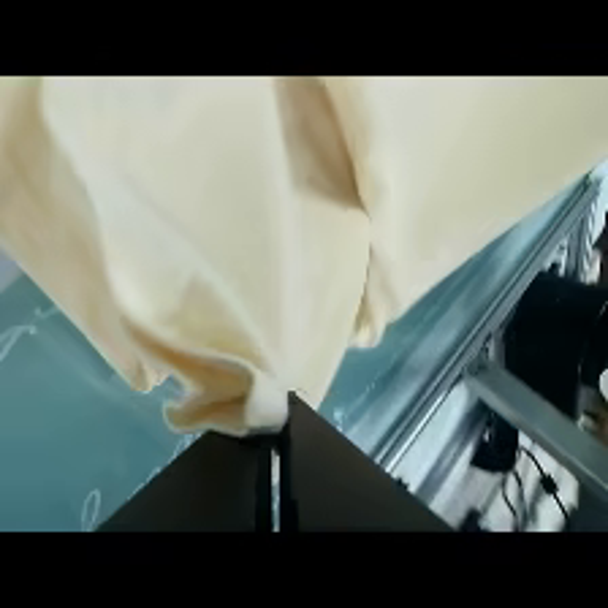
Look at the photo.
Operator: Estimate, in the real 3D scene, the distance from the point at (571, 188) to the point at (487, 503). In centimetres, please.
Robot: The vector from the point at (571, 188) to the point at (487, 503) has a length of 37.4 cm.
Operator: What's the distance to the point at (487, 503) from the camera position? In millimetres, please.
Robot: The camera is separated from the point at (487, 503) by 775 mm.
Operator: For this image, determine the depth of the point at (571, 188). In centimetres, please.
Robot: Measured from the camera, the point at (571, 188) is 65.9 cm away.
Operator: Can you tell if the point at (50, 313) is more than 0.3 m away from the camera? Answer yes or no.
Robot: no
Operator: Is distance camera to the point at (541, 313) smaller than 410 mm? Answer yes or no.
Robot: no
